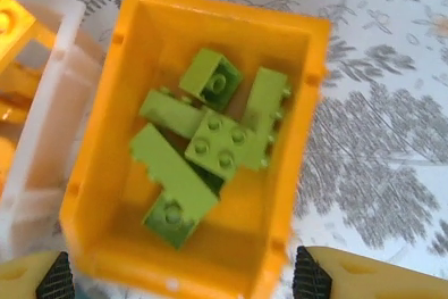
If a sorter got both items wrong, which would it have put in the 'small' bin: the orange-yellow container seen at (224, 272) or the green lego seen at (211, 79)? the orange-yellow container
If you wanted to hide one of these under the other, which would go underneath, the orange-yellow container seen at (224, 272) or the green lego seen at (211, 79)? the green lego
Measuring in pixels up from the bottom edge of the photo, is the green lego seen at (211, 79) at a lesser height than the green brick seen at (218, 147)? no
